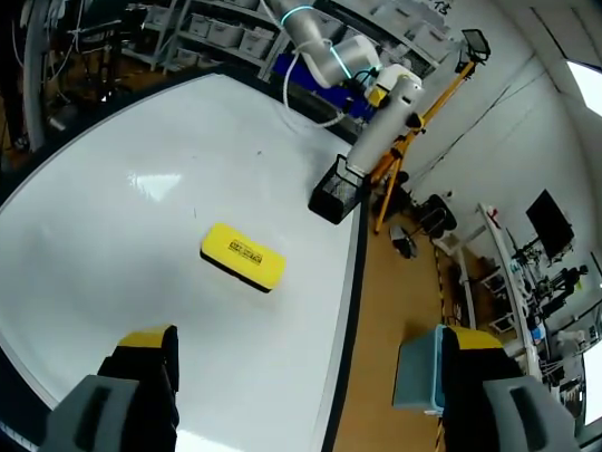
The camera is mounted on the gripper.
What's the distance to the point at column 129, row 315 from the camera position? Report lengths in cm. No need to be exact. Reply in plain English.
Close to 20 cm.
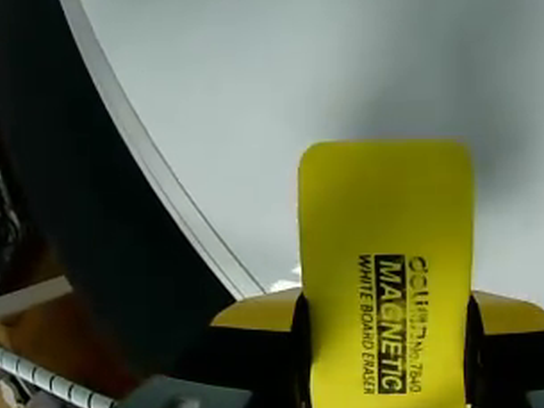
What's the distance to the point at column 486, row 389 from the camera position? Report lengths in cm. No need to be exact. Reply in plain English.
Close to 6 cm.
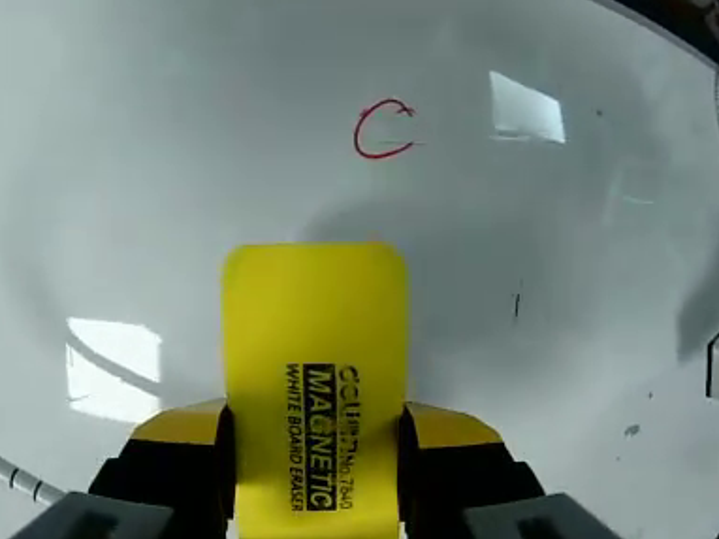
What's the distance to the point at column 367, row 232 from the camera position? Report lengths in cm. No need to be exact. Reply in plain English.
Close to 18 cm.
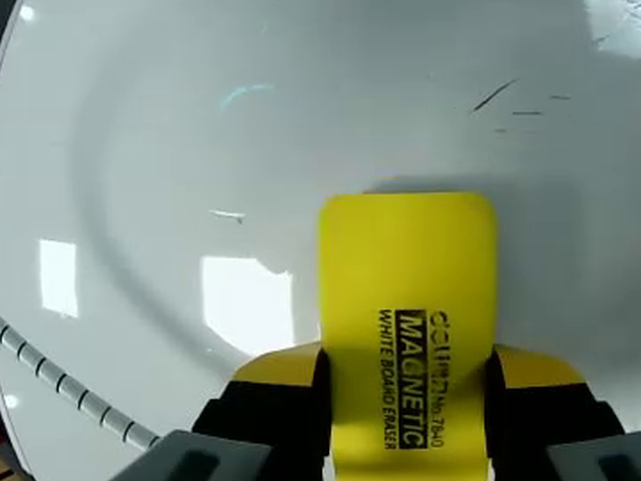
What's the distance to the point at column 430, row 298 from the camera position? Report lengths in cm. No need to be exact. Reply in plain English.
Close to 9 cm.
